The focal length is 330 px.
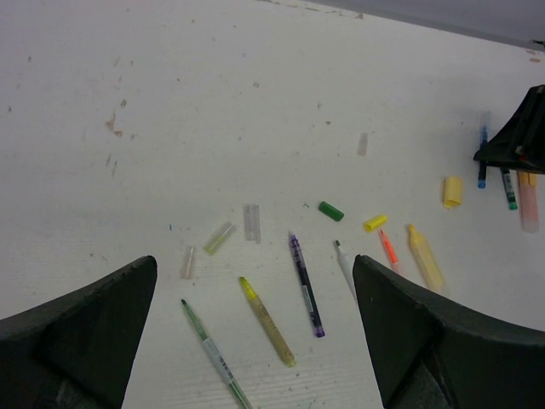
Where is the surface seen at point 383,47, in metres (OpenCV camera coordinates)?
(0.170, -0.256, 0.529)

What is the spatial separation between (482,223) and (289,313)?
1.084ft

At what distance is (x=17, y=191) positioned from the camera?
0.313 meters

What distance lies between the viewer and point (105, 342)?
100 mm

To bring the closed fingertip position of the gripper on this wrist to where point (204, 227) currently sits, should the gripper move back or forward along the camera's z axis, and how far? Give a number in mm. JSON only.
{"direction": "forward", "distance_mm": 211}

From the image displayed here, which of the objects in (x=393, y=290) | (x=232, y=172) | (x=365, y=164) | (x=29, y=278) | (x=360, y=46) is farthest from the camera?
(x=360, y=46)

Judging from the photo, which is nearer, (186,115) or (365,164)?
(186,115)

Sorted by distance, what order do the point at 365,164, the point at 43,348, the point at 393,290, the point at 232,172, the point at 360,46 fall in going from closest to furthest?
the point at 43,348
the point at 393,290
the point at 232,172
the point at 365,164
the point at 360,46

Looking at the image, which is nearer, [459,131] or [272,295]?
[272,295]

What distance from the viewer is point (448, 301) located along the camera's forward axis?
0.095m

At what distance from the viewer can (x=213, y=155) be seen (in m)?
0.385

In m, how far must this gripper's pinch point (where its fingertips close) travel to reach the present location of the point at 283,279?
0.230

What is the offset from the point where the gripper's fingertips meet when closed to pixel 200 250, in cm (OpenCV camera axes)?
(-7.3, 2.2, 20.3)

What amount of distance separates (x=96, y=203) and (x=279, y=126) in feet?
0.752

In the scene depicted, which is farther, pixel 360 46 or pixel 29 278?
pixel 360 46

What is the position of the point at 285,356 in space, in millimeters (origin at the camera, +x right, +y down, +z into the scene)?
(8, 155, 343)

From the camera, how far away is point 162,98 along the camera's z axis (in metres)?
0.385

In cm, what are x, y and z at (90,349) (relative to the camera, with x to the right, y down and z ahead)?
(-5.2, 4.0, 9.1)

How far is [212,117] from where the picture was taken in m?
0.399

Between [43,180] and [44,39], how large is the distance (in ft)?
0.540

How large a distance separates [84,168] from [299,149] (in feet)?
0.800

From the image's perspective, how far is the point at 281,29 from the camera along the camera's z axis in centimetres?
47.1

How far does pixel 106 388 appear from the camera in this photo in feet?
0.330

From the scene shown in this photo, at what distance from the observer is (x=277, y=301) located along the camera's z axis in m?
0.362

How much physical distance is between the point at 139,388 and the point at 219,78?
0.351 metres

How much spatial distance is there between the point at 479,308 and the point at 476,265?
0.190 ft

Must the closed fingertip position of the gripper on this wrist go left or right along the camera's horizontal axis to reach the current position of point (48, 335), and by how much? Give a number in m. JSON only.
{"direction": "left", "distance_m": 0.043}
